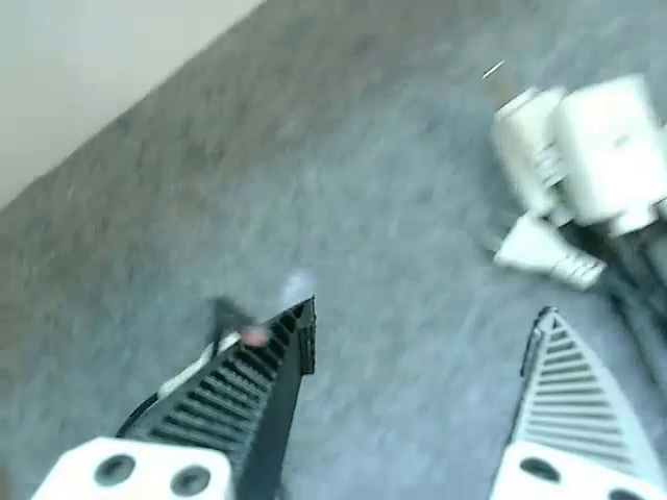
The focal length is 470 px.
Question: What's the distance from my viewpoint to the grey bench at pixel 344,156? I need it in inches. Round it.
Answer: Approx. 11 in.

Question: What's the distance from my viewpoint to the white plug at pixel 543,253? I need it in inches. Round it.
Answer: Approx. 9 in.

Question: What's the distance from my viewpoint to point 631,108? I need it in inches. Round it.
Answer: Approx. 8 in.

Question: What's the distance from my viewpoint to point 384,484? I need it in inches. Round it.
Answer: Approx. 9 in.

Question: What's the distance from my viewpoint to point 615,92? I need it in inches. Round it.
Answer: Approx. 8 in.

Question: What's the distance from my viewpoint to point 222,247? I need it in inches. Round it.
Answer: Approx. 11 in.

